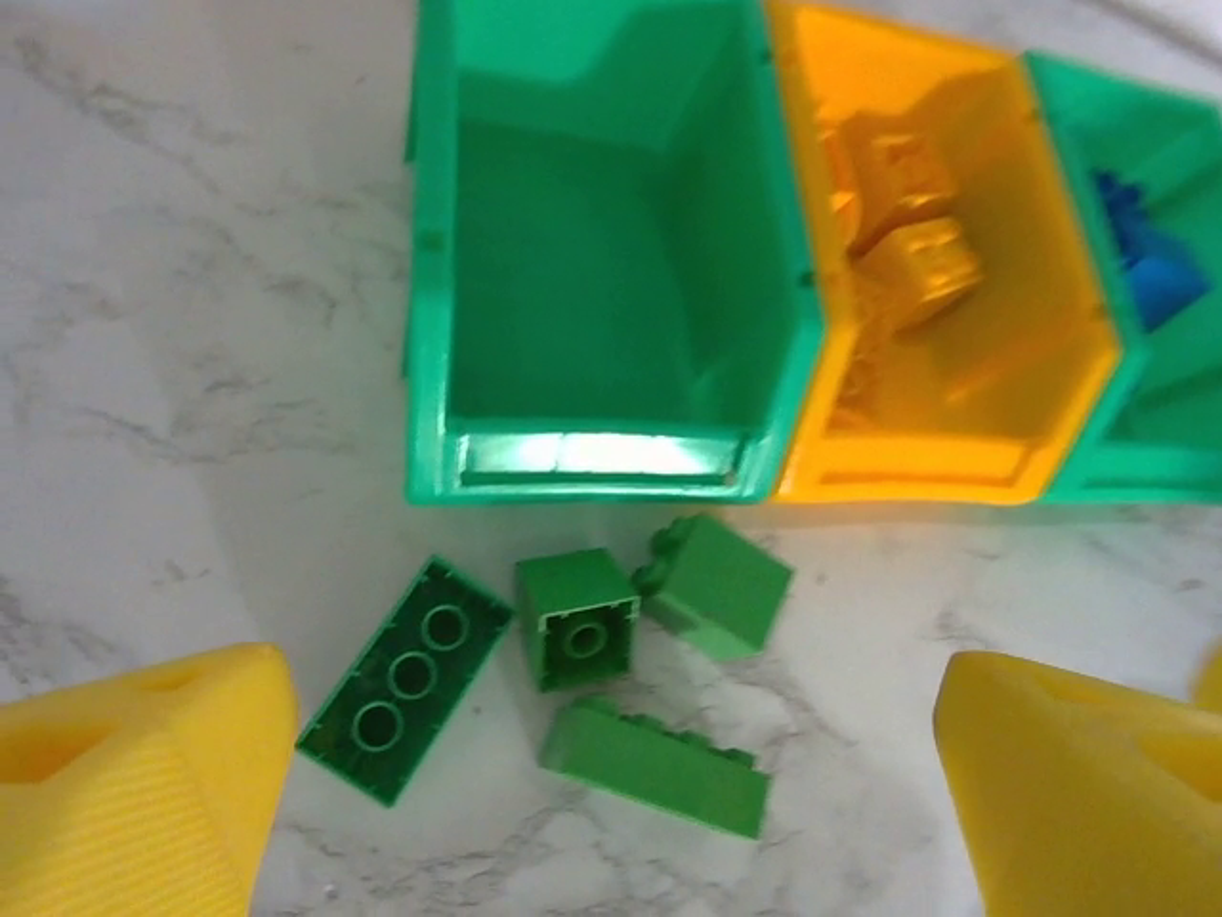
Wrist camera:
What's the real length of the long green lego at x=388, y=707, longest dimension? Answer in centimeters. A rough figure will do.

The estimated length of the long green lego at x=388, y=707 is 6 cm.

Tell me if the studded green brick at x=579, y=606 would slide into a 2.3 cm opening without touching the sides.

no

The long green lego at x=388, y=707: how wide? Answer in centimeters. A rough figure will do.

Width-wise, the long green lego at x=388, y=707 comes in at 3 cm.

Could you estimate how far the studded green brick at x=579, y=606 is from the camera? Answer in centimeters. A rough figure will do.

The studded green brick at x=579, y=606 sits 22 cm from the camera.

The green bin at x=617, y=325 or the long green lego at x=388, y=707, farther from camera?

When the green bin at x=617, y=325 and the long green lego at x=388, y=707 are compared by camera distance, the farther is the green bin.

